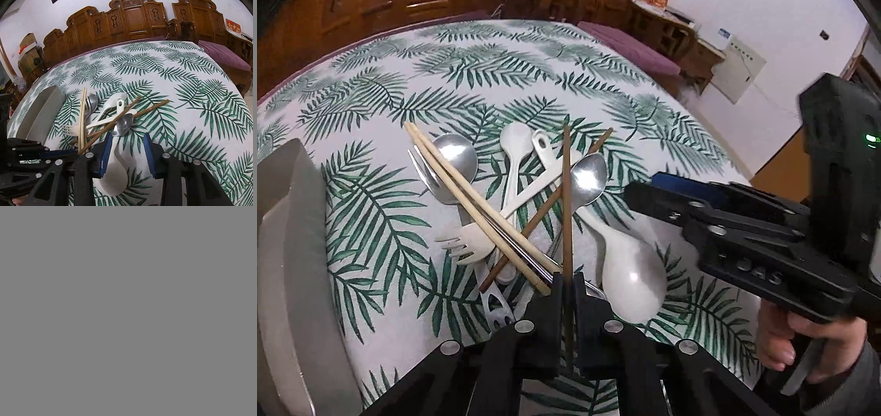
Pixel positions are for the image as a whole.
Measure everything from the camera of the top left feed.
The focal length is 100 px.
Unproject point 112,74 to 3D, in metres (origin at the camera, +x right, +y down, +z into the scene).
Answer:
(-0.046, -0.091, 0.322)

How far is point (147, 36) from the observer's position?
99.7cm

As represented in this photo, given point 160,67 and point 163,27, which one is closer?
point 160,67

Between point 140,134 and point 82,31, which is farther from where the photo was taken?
point 82,31

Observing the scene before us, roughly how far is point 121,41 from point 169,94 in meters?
1.162

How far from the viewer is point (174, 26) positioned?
1.613ft

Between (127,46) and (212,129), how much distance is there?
0.569 metres

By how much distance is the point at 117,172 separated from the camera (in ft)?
0.377

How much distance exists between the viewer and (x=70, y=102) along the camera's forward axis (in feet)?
0.917

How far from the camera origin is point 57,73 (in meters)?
0.580

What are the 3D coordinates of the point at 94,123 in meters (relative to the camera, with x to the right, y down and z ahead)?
(-0.061, 0.038, 0.189)

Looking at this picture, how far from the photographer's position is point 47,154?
10.0 cm

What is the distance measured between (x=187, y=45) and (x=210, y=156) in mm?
523

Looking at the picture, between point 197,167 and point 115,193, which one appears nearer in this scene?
point 197,167

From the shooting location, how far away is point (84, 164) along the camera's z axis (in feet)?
0.208

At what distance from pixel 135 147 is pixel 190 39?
0.843m

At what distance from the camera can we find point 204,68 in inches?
9.81
